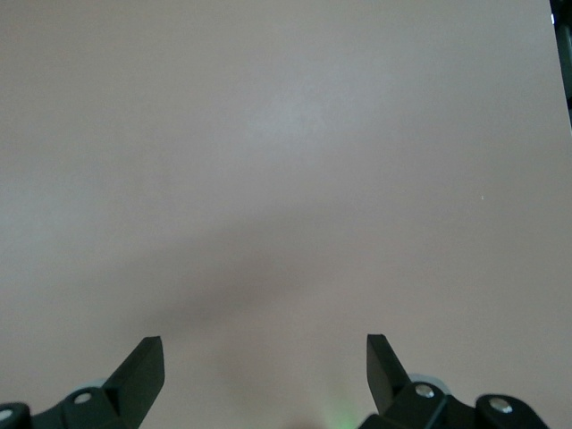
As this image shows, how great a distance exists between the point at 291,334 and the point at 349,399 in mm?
181

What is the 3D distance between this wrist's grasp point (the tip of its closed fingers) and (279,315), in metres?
0.502

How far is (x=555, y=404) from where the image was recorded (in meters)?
0.687

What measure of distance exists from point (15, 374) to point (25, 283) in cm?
18.1

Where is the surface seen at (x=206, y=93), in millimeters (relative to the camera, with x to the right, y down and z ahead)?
(-141, -210, 590)

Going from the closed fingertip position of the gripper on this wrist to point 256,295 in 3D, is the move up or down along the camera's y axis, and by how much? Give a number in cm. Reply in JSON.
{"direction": "down", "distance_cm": 8.8}

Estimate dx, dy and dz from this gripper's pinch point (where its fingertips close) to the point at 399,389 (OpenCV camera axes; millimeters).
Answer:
(47, -2, -50)

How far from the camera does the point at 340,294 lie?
2.120ft

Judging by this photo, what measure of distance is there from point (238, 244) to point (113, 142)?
279 mm

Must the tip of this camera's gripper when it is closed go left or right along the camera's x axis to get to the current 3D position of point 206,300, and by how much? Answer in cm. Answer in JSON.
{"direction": "left", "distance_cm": 14.0}

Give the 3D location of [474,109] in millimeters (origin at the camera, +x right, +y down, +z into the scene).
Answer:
(326, -187, 602)

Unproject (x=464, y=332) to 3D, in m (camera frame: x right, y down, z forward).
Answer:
(0.340, 0.226, 0.663)

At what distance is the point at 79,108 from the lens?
583mm

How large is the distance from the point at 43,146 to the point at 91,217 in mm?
145

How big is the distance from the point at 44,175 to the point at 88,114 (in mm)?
132

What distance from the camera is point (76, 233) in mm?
609

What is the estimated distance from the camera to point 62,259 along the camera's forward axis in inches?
24.30

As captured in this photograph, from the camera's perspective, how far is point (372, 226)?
634mm

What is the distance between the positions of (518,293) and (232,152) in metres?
0.600

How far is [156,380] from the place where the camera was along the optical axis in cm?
14.5

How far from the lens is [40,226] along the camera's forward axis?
23.80 inches

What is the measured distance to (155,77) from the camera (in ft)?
1.896
